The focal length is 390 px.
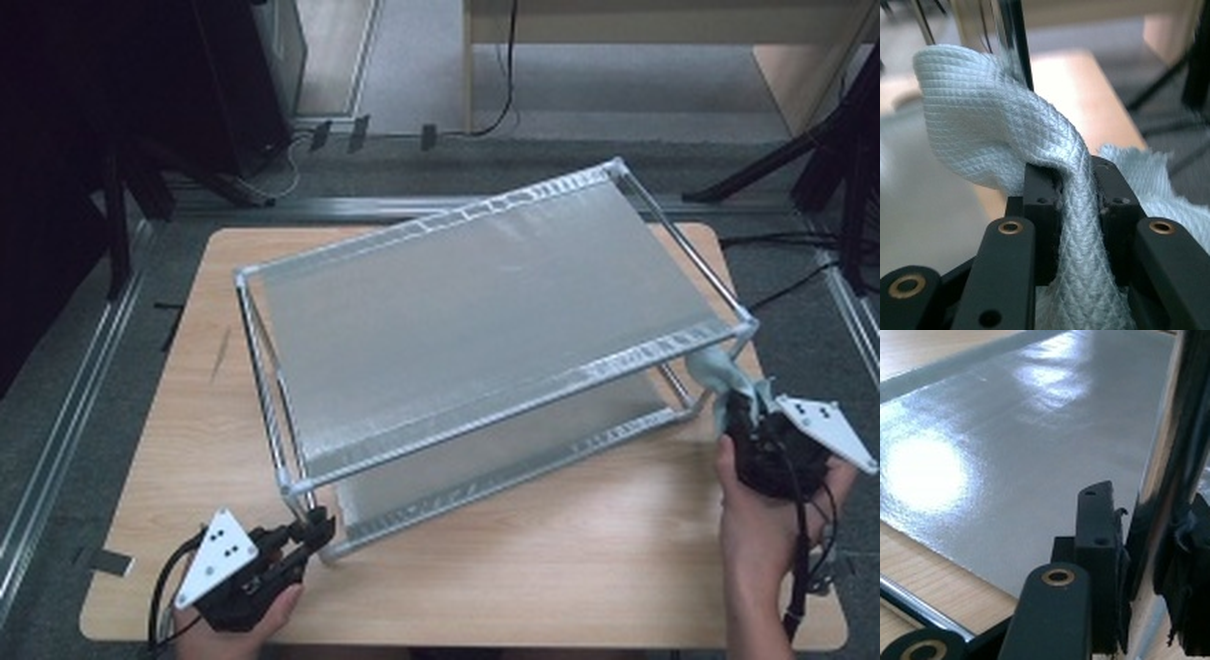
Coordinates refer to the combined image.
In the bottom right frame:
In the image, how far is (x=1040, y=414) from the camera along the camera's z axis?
31.5 cm

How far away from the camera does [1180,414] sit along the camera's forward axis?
0.071 metres

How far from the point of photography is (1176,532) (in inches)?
3.30

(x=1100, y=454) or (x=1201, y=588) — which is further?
(x=1100, y=454)

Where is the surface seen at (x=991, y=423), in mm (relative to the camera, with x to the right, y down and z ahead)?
(-38, -52, 300)

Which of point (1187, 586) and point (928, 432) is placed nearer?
point (1187, 586)

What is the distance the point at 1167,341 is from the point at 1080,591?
47.5cm

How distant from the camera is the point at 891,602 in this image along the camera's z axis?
17.7 centimetres

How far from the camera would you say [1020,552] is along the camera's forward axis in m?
0.202

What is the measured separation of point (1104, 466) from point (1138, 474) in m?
0.024

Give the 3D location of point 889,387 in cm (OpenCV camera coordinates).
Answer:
(-11.9, -8.4, 32.8)

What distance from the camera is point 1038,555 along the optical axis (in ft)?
0.659

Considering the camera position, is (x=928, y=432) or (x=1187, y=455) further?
(x=928, y=432)

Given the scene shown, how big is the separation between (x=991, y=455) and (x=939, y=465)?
3.3cm

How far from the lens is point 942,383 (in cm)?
34.9

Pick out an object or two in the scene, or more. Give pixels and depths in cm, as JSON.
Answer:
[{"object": "chrome upright post", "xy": [1185, 430], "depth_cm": 7.2}]

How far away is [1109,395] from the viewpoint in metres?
0.346

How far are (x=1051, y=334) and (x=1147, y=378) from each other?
13.8cm
